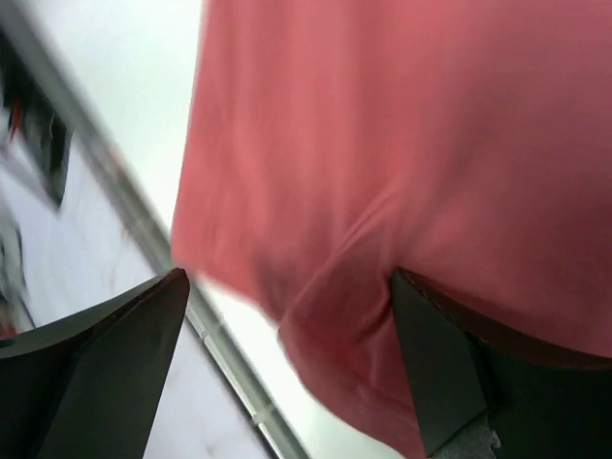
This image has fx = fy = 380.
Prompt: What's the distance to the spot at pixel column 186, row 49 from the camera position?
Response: Around 19.0cm

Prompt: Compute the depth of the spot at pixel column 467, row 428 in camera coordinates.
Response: Around 8.1cm

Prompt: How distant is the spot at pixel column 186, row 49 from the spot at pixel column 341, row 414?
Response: Around 19.2cm

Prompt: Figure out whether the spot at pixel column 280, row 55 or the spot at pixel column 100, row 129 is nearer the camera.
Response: The spot at pixel column 280, row 55

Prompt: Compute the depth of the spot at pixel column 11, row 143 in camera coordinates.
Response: Around 39.9cm

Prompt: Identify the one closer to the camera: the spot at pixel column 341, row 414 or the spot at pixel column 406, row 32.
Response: The spot at pixel column 406, row 32

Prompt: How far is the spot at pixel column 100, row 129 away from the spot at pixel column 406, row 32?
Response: Around 23.5cm

